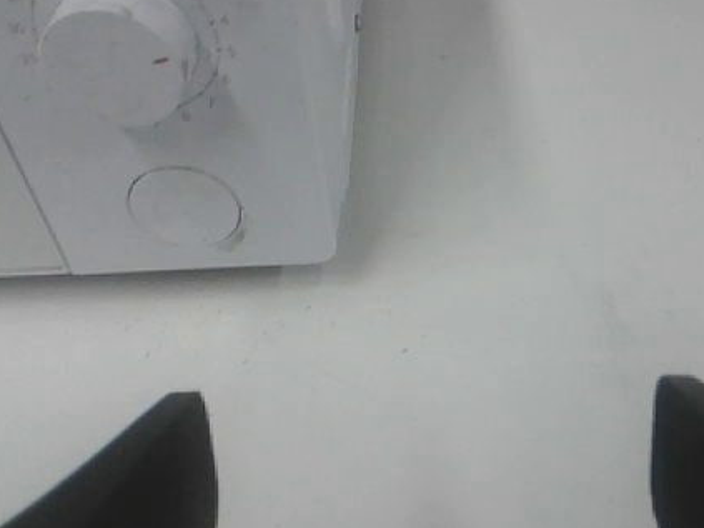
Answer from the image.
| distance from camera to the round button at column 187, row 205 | 27.3 cm. |
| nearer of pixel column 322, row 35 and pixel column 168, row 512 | Pixel column 168, row 512. |
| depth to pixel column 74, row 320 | 30.0 cm. |
